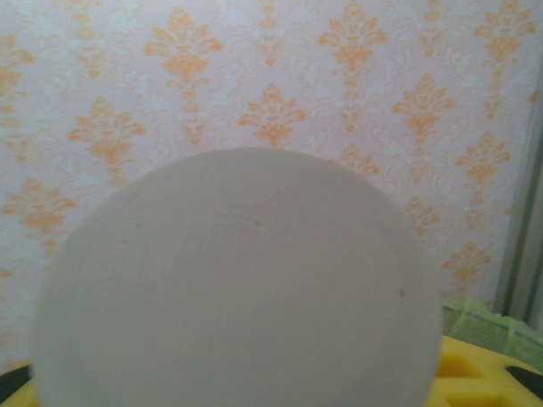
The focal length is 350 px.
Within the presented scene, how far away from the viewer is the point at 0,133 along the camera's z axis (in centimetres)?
27.9

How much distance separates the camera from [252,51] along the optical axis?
0.283 m

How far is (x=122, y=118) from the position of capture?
288 mm

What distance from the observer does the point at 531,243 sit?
36.3 cm

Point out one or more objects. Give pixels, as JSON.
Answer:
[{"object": "pale bottle", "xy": [236, 289]}]

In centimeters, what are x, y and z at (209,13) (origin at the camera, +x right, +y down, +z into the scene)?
(-4.9, -15.0, 26.9)

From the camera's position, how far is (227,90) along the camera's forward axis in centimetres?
29.2

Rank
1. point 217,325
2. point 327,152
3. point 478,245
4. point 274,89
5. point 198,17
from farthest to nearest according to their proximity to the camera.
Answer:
point 478,245, point 327,152, point 274,89, point 198,17, point 217,325

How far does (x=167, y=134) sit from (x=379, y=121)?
0.192 meters

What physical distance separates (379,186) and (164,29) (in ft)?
0.782

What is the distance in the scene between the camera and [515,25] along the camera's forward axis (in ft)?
0.995

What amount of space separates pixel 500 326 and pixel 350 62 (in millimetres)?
274

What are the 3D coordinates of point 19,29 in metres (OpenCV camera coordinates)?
(-0.188, -0.130, 0.256)

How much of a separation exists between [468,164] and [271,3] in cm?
24.6

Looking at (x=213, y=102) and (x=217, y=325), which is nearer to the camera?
(x=217, y=325)

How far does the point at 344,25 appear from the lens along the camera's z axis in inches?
11.22

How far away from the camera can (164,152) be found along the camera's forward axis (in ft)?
0.995

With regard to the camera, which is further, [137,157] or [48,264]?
[48,264]
